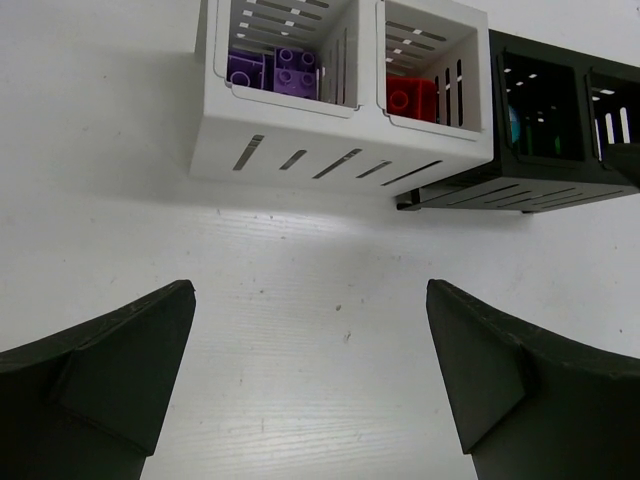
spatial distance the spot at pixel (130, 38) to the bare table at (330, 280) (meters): 0.254
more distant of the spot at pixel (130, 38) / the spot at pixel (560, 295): spot at pixel (560, 295)
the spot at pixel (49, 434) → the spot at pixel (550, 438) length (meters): 0.093
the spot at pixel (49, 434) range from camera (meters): 0.073
